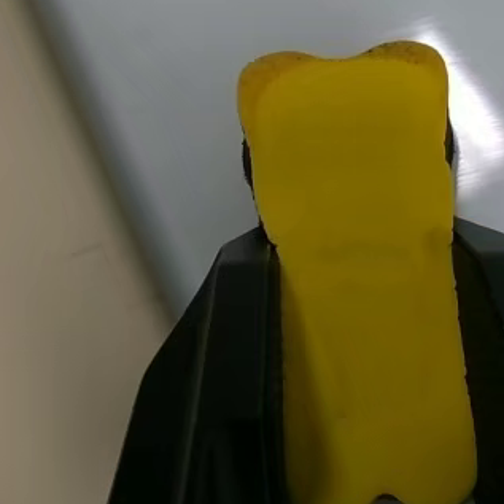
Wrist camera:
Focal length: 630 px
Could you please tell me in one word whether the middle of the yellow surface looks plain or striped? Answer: Plain
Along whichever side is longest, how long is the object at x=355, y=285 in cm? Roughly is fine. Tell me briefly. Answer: It comes to about 6 cm.
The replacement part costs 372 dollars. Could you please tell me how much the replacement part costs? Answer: The replacement part costs 372 dollars.
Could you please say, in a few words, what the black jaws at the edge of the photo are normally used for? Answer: Gripping and holding objects
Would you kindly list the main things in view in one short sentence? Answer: There is a yellow piece with rounded corners, black gripper parts, a shiny grey surface and a beige area.
